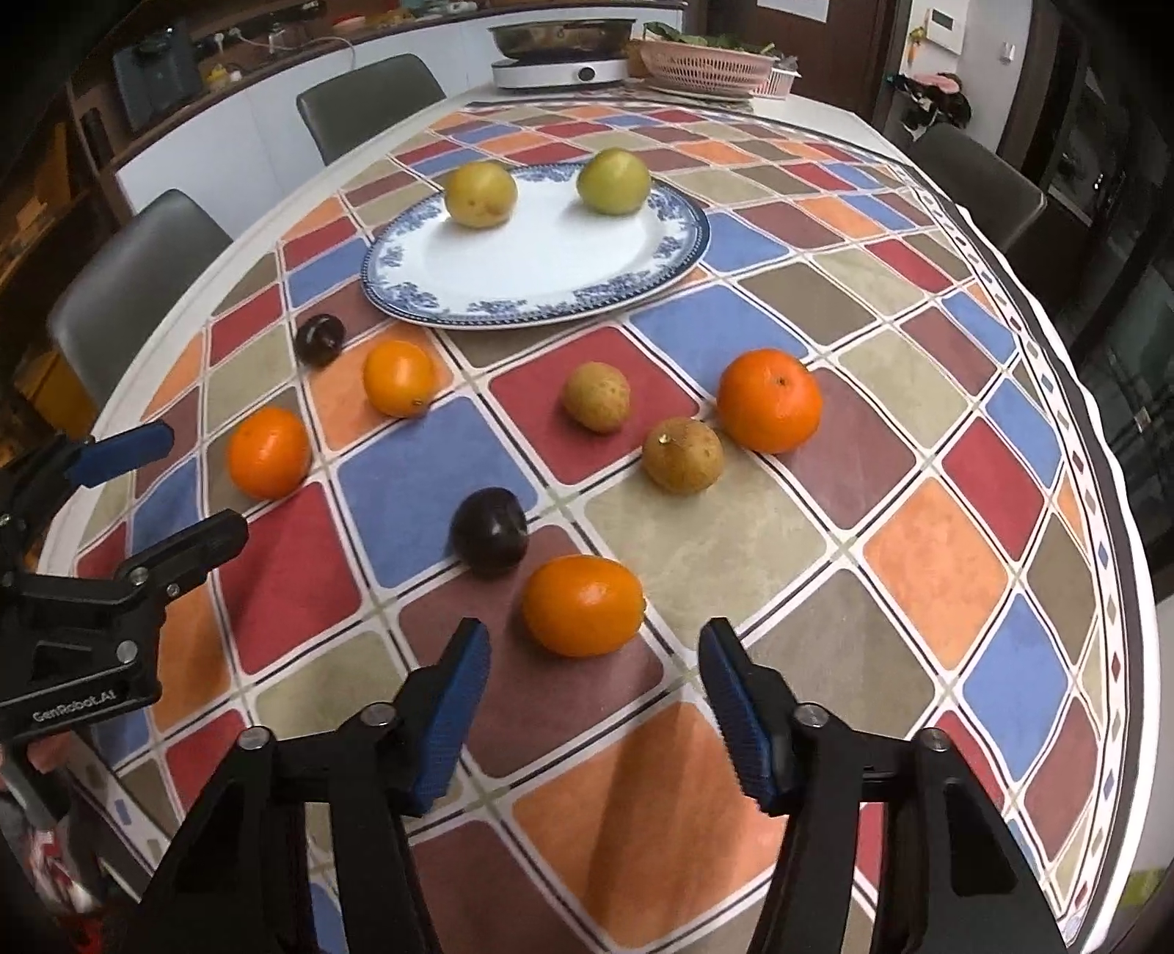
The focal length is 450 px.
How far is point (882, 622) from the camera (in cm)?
13.9
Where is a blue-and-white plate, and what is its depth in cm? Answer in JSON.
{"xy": [556, 263], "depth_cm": 23.1}
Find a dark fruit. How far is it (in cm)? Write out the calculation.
Position in the image: (491, 538)
Endpoints: (478, 490), (499, 574)
Size in the image = √((499 − 478)² + (574 − 490)²) = 87 px
Real size ≈ 2.8 cm
Depth = focal length × real size / size in the image = 450 × 2.8 / 87 = 14.5 cm
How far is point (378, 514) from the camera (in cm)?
16.3
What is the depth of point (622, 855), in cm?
10.8
